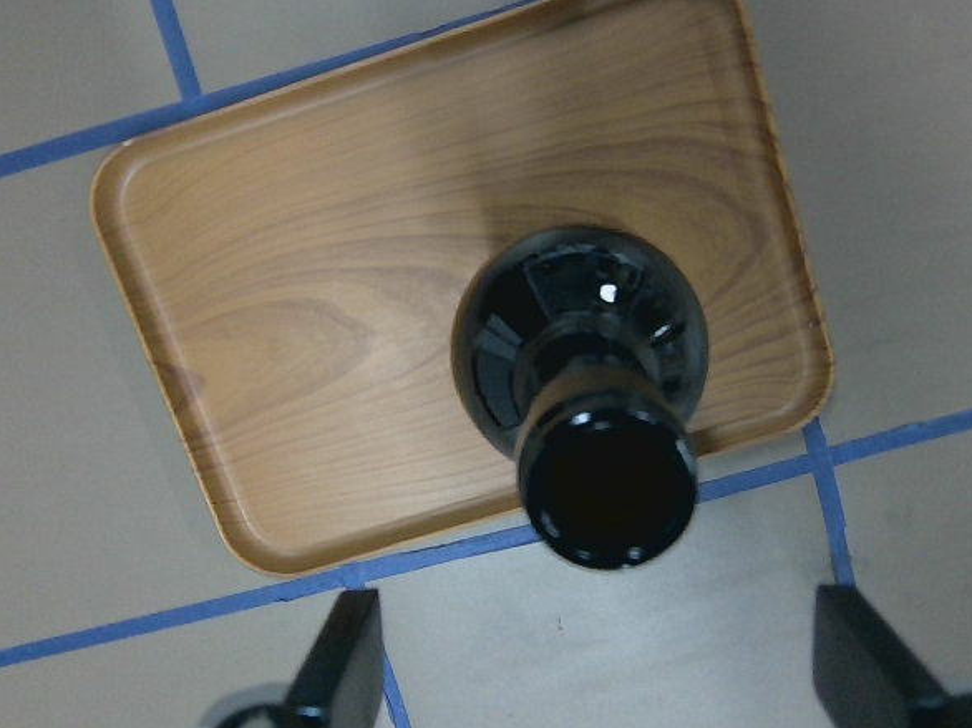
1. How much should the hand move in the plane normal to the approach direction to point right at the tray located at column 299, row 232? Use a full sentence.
The planar move that aligns the end effector with the tray is 123 mm to the left and 84 mm up.
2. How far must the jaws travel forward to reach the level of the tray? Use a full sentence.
Projected onto the approach axis, the distance from the fingertips to the tray comes to 211 mm.
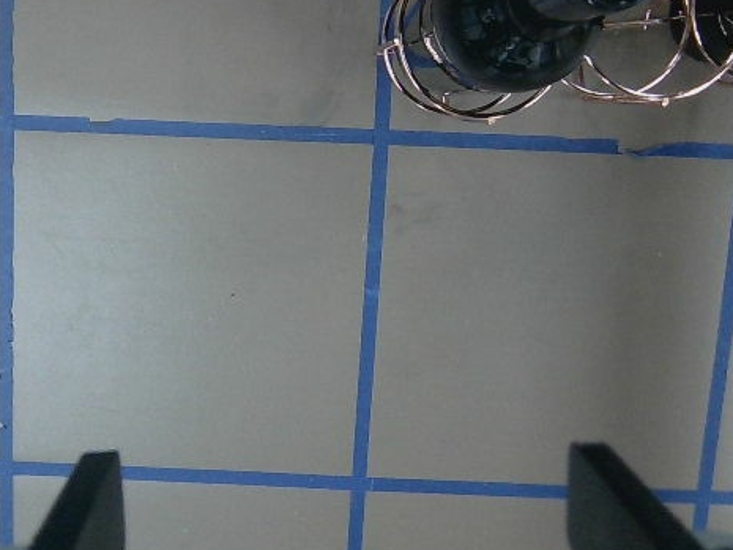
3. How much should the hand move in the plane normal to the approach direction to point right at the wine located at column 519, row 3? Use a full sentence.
The planar move that aligns the end effector with the wine located at column 519, row 3 is 76 mm to the right and 119 mm up.
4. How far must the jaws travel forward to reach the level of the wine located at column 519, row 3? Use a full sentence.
Projected onto the approach axis, the distance from the fingertips to the wine located at column 519, row 3 comes to 126 mm.
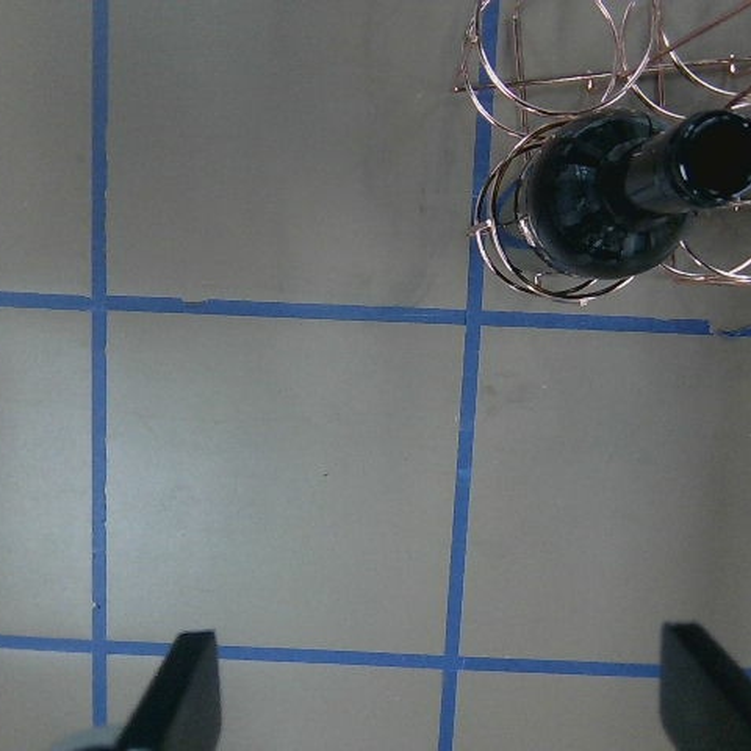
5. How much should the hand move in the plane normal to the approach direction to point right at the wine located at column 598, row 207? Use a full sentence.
The planar move that aligns the end effector with the wine located at column 598, row 207 is 74 mm to the right and 113 mm up.
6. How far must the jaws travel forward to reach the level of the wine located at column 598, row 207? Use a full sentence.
Projected onto the approach axis, the distance from the fingertips to the wine located at column 598, row 207 comes to 137 mm.
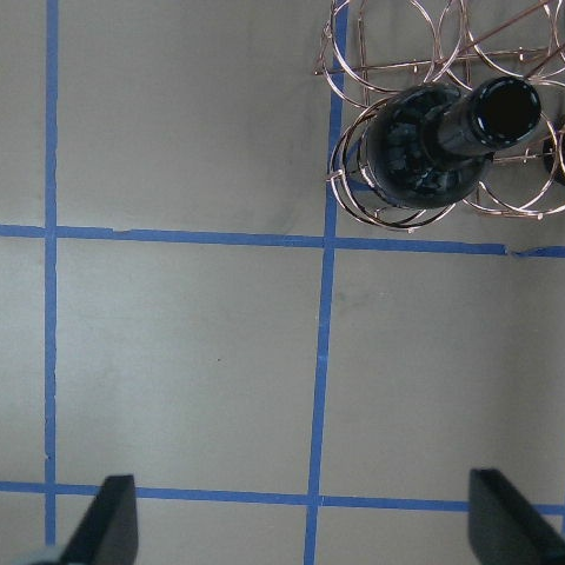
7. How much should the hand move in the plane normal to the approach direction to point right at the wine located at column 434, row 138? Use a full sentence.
The planar move that aligns the end effector with the wine located at column 434, row 138 is 76 mm to the right and 120 mm up.
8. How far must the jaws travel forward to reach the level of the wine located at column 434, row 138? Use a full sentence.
Projected onto the approach axis, the distance from the fingertips to the wine located at column 434, row 138 comes to 124 mm.
